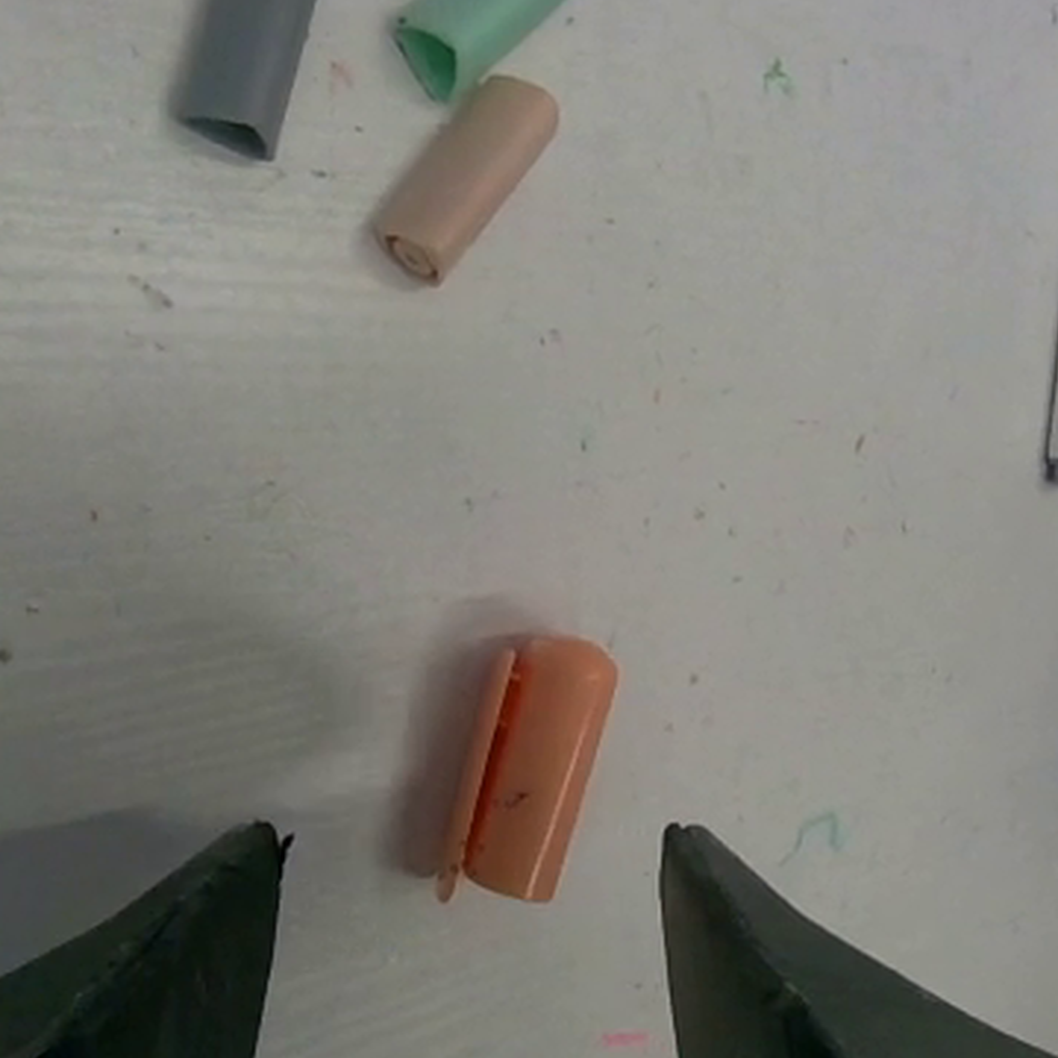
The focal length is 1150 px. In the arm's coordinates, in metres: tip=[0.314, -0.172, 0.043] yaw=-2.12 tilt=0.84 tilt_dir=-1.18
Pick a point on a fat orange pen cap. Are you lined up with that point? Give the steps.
Fat orange pen cap: pixel (556, 683)
Going straight down, the gripper lands at: (358, 772)
Gap right in the picture ≈ 0.024 m
Gap up in the picture ≈ 0.015 m
Picture right, in the arm's axes = (cos(yaw), sin(yaw)) = (cos(-2.12), sin(-2.12)) = (-0.522, -0.853)
Picture up, in the arm's axes = (-sin(yaw), cos(yaw)) = (0.853, -0.522)
Move = gap right × picture right + gap up × picture up = 0.024 × (-0.522, -0.853) + 0.015 × (0.853, -0.522) = (0.000, -0.028) m
New position = tip + move = (0.314, -0.172) + (0.000, -0.028) = (0.314, -0.200) m
Length of the move = √(0.000² + (-0.028)²) = 0.028 m
Lined up (within 0.02 m)? 0.028 ≥ 0.02, so no
